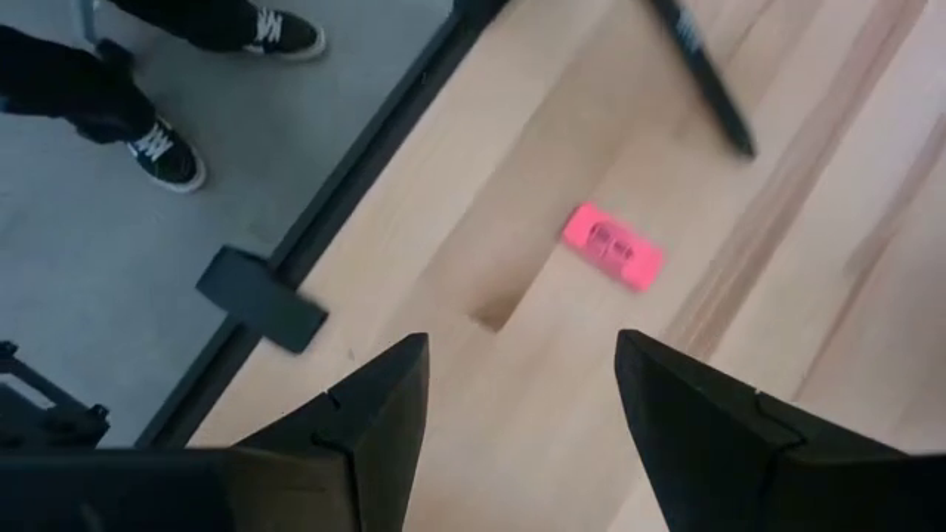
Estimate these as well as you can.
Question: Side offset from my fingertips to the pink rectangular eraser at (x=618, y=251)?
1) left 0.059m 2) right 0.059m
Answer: 2)

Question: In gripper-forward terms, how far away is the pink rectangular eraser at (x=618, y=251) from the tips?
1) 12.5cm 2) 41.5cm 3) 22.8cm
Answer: 1)

